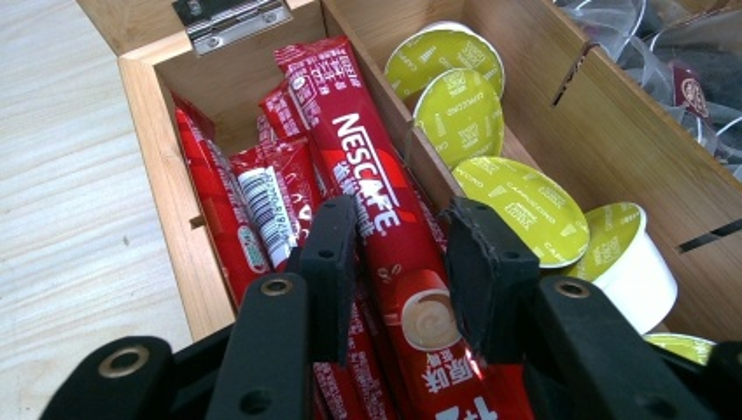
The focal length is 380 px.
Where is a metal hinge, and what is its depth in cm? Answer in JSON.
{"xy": [219, 21], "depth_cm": 14.4}
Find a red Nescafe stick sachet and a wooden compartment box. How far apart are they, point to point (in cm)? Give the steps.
Red Nescafe stick sachet: at (403, 258), depth ≈ 9.0 cm
Wooden compartment box: at (590, 130), depth ≈ 14.1 cm
Offset in the image plane ≈ 8.5 cm
Depth offset = 14.1 - 9.0 = 5.1 cm
Straight-line distance = √(offset in the image plane² + depth offset²) = √(8.5² + 5.1²) = 9.9 cm
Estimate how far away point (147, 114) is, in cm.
12.7
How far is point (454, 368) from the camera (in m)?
0.08
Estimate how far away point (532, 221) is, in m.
0.13
